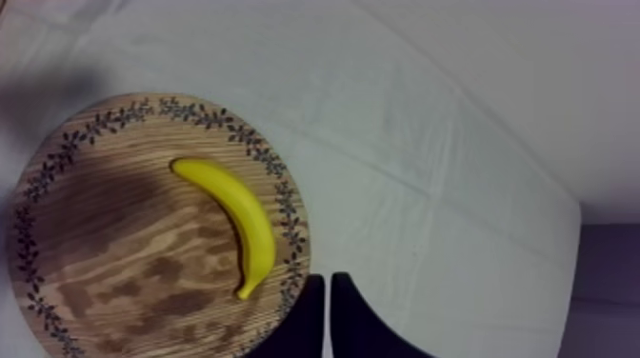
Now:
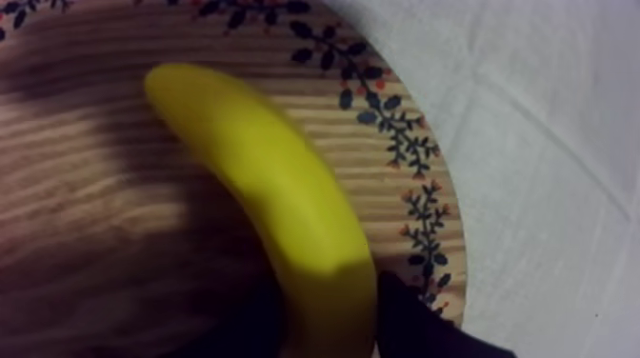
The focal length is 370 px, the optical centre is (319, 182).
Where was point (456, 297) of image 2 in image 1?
[304, 228]
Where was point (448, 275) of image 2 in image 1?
[298, 217]
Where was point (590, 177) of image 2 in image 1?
[385, 174]
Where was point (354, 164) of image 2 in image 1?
[254, 175]
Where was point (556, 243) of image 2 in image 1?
[365, 208]
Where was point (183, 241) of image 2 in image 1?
[195, 207]
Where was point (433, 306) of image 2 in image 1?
[294, 231]
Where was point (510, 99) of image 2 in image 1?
[324, 142]
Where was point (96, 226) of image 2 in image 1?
[161, 204]
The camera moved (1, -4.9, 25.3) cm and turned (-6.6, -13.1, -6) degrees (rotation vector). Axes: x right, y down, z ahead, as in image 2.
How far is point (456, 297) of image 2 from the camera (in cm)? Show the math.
In image 1: (304, 228)
Lens distortion: too large to triangulate
Depth ≈ 16.3 cm
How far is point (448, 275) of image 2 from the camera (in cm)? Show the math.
In image 1: (298, 217)
Lens distortion: too large to triangulate
Depth ≈ 16.0 cm
